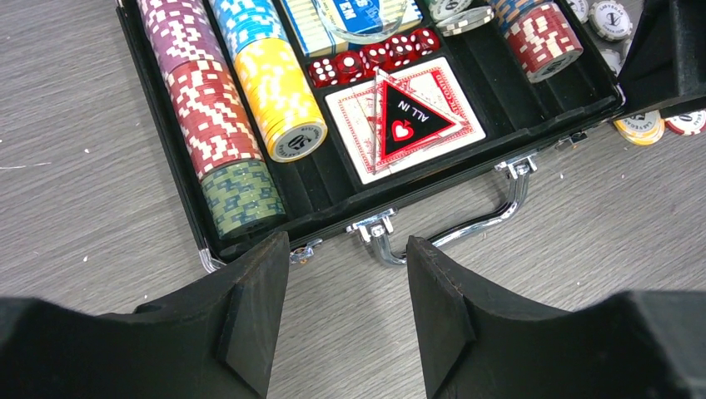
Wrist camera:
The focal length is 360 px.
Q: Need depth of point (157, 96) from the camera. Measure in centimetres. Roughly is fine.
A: 22 cm
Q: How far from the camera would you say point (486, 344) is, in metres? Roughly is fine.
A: 0.06 m
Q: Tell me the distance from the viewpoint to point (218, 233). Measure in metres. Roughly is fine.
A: 0.20 m
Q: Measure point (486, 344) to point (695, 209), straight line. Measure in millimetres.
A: 315 mm
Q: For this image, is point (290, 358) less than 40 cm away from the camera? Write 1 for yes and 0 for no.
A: 1
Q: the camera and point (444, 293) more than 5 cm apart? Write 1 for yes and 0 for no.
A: 1
